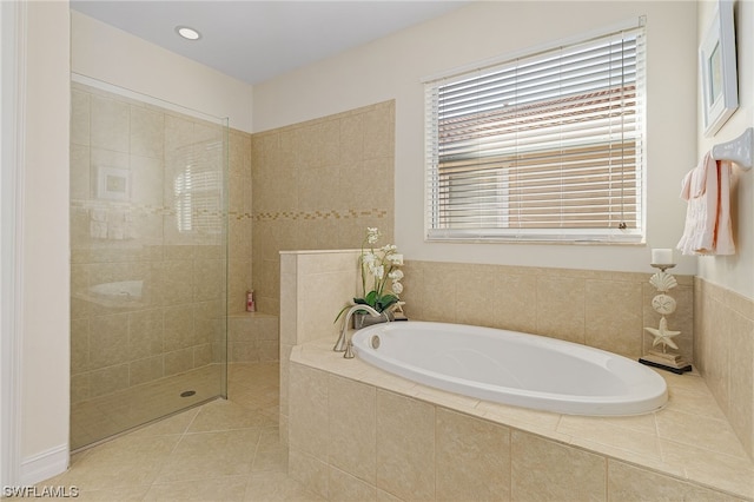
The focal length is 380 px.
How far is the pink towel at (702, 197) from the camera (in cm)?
123.9
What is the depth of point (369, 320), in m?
2.354
